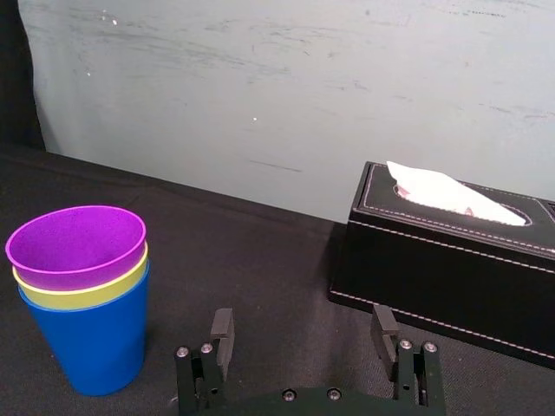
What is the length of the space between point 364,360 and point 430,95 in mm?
477

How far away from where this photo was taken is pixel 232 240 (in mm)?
377

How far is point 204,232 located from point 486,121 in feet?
1.617

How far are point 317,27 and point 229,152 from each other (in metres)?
0.298

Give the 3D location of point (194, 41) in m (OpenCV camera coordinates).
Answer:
(-0.166, -0.332, 0.654)

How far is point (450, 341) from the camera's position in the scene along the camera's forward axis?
11.20 inches

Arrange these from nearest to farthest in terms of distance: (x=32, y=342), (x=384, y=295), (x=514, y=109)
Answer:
(x=32, y=342), (x=384, y=295), (x=514, y=109)

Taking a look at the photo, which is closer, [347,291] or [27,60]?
[347,291]

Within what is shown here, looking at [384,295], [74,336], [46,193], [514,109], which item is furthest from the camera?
[514,109]

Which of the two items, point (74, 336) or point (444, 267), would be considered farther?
point (444, 267)

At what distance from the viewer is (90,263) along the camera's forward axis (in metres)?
0.212

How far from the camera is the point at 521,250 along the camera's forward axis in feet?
0.776

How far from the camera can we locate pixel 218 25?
2.061 feet

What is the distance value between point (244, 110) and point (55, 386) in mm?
571

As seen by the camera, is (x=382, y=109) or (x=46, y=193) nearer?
(x=46, y=193)

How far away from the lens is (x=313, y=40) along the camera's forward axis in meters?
0.589

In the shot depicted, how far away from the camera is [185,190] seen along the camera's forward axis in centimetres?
46.8

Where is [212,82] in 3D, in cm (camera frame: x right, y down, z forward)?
(-13.7, -26.1, 67.9)

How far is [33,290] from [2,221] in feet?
0.883

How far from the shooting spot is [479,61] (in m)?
0.527

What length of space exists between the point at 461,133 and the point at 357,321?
440mm

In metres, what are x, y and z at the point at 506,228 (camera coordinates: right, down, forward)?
(0.178, 0.012, 0.267)

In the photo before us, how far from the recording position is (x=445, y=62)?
54.2 cm
